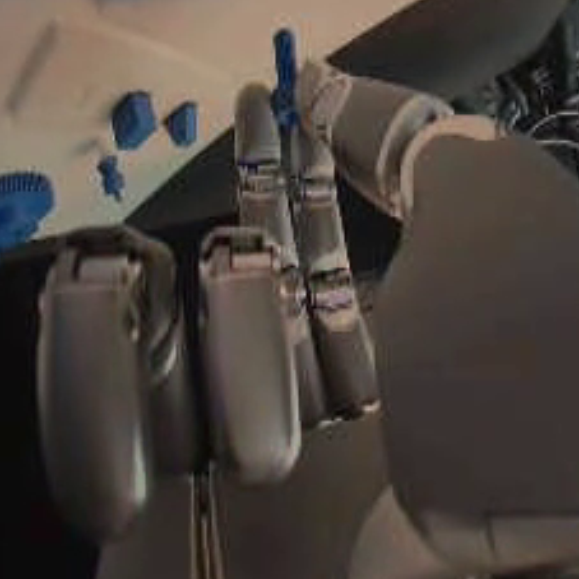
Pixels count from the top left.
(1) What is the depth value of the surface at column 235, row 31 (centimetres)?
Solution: The camera is 15.2 centimetres from the surface at column 235, row 31.
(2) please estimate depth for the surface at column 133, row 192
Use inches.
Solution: 12.0 inches.
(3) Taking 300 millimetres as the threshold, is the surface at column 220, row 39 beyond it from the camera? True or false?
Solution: false
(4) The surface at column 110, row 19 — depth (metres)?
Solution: Approximately 0.111 metres.
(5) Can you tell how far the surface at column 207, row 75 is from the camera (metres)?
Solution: The surface at column 207, row 75 sits about 0.178 metres away.
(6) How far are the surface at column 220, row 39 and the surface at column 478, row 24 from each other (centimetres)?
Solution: Straight line: 26.4 centimetres.
